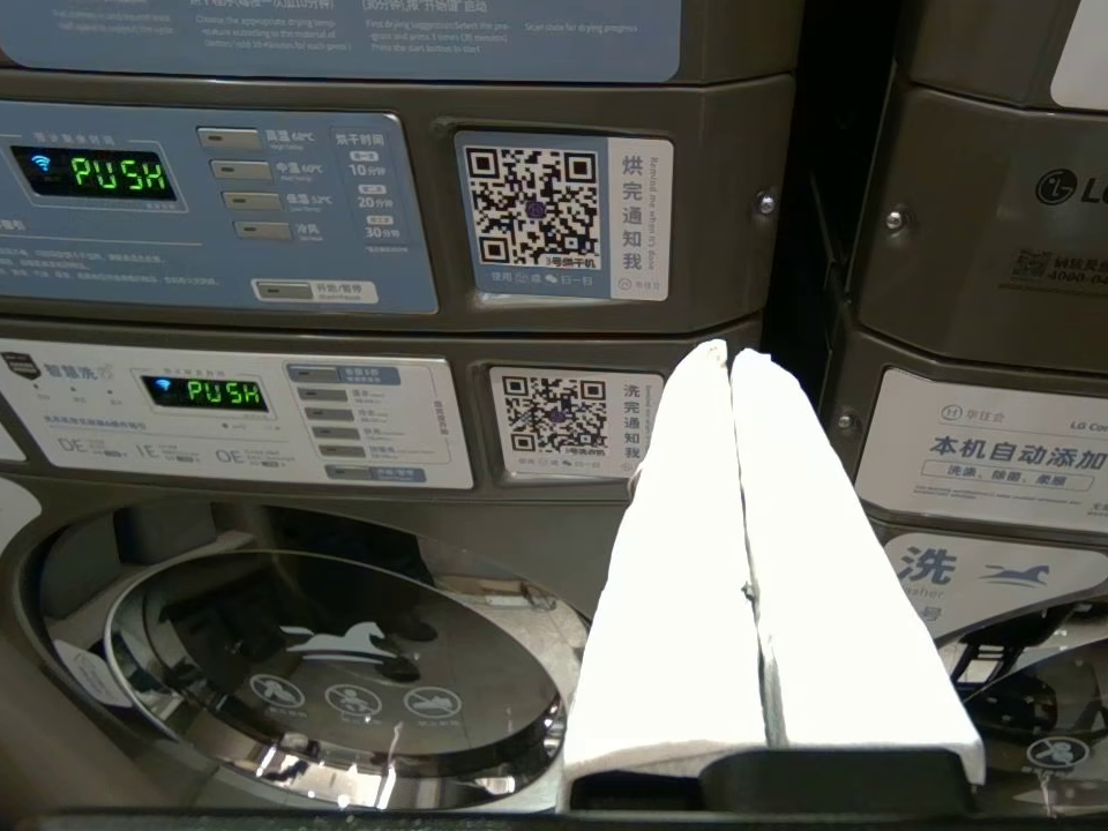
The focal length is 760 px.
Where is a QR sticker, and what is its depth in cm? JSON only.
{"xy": [533, 182], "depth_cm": 35.2}
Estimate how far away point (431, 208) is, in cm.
35.9
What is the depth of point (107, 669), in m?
0.710
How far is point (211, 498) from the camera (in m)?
0.504
